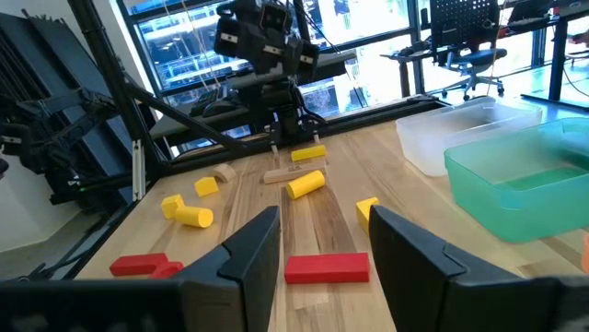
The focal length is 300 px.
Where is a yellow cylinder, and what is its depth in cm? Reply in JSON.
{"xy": [309, 183], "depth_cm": 49.6}
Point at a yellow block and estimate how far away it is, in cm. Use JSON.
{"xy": [361, 213], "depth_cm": 37.5}
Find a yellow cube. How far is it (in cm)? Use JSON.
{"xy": [172, 202], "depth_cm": 50.5}
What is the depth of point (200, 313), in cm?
4.1
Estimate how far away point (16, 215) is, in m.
2.303
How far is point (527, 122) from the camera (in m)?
0.430
